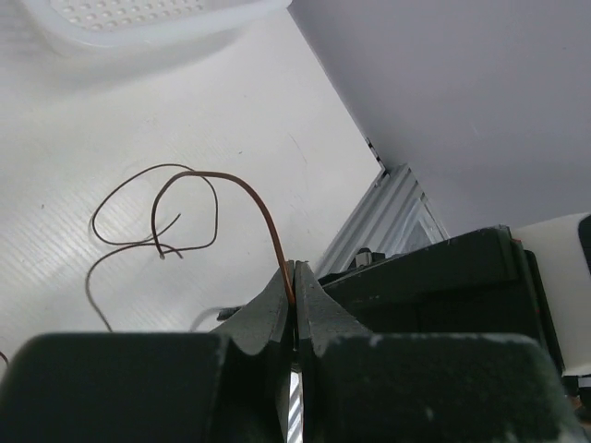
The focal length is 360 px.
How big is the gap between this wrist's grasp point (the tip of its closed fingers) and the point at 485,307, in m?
0.082

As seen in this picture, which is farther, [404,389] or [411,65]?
[411,65]

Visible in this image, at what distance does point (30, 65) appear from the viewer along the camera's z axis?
31.1 centimetres

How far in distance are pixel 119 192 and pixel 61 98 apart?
96mm

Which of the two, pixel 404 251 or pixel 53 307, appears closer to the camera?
pixel 53 307

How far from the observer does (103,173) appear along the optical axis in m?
0.339

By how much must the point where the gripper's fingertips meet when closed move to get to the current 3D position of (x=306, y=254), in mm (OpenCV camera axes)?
(13, 20, 345)

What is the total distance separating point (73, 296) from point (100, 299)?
0.85 inches

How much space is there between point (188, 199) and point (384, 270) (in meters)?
0.281

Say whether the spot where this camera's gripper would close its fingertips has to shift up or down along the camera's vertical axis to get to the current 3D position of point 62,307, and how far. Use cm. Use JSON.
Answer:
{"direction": "down", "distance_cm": 5.1}

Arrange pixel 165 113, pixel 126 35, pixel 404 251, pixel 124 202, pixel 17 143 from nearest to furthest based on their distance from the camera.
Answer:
pixel 126 35
pixel 17 143
pixel 124 202
pixel 165 113
pixel 404 251

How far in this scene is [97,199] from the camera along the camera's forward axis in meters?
0.333

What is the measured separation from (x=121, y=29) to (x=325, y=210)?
337 millimetres

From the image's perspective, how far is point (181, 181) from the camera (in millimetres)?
389

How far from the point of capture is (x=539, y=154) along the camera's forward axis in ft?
1.794

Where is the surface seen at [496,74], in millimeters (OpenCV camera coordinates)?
(281, -216, 507)

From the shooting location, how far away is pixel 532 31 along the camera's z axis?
456 millimetres

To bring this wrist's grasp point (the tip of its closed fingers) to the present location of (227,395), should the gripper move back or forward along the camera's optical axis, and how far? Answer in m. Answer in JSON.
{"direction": "back", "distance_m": 0.114}

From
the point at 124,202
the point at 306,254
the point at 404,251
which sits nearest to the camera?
the point at 124,202

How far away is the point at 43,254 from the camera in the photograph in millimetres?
302

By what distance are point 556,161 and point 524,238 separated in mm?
490

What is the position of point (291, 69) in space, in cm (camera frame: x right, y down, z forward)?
(-0.9, -22.6, 51.8)

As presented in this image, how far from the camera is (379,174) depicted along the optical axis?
0.642 m

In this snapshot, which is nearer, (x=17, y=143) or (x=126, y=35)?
(x=126, y=35)

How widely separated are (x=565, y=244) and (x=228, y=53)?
1.390 feet

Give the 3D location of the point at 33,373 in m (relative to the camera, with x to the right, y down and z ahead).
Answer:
(-0.023, 0.013, 0.032)

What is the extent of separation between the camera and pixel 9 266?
0.286m
